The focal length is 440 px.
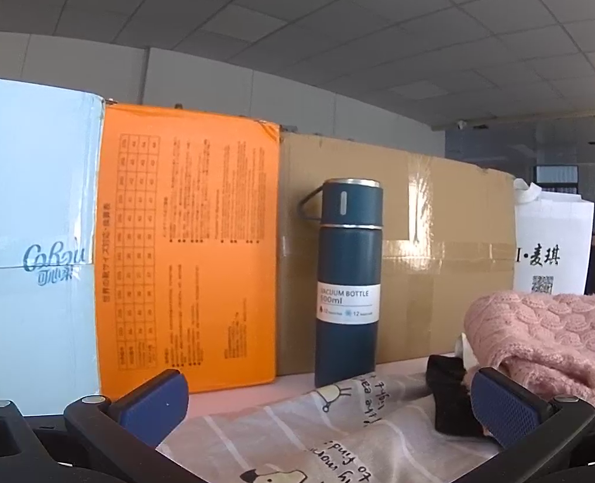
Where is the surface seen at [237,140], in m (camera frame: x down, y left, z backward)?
(-0.108, 0.065, -0.454)

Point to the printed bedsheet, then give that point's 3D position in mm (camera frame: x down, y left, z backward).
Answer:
(329, 448), at (136, -20, -265)

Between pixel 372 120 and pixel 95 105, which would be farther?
pixel 372 120

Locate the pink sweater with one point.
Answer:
(558, 338)

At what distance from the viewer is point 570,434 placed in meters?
0.07

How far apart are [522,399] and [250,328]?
0.38 m

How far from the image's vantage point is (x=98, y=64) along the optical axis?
141.78 inches

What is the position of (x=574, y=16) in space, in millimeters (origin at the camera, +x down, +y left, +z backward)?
(-1778, -2065, -2521)

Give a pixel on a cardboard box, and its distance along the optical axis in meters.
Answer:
(441, 262), 0.594 meters

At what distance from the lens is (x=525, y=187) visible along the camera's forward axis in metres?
0.71

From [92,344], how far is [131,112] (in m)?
0.22

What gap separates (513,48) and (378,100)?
7.086 ft

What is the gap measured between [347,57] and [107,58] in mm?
2351

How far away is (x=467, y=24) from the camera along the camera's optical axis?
3.08m

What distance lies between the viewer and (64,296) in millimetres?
313

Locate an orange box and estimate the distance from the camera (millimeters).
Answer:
[186,250], 431 millimeters

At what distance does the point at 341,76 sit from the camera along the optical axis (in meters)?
4.61

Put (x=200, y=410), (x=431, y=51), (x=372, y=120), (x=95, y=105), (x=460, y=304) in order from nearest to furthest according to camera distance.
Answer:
(x=95, y=105), (x=200, y=410), (x=460, y=304), (x=431, y=51), (x=372, y=120)

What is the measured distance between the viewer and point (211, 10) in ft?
10.46

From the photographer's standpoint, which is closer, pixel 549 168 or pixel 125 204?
pixel 125 204

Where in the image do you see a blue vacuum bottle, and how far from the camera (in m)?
(348, 281), 0.440 m

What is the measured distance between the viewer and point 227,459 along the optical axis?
28.7 cm
